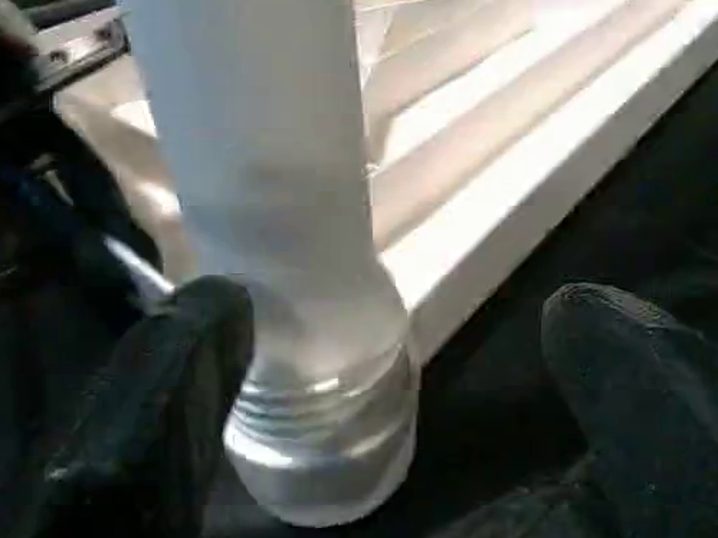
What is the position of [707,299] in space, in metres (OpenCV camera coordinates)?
(0.129, 0.012, 0.208)

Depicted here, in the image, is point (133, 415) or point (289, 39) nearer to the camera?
point (133, 415)

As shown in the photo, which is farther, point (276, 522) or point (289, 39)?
point (276, 522)

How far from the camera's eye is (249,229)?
118mm

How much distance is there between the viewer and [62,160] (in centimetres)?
23.0

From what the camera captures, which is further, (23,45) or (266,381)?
(23,45)

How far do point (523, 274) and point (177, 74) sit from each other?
169 mm

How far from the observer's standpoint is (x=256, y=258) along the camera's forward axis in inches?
4.82

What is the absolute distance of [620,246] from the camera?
23.5 cm

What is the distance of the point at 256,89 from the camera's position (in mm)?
100

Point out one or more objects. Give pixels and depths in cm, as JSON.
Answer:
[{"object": "upright leg", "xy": [262, 166], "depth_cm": 10.9}]

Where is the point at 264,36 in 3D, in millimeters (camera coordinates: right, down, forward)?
(-16, -40, 97)

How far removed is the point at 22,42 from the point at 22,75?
0.049ft

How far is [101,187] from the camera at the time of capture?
0.227 meters

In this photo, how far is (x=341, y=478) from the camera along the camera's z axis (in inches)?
5.42

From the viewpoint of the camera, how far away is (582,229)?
0.246 metres

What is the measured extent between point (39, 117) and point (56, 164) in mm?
20

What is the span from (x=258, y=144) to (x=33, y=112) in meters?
0.168
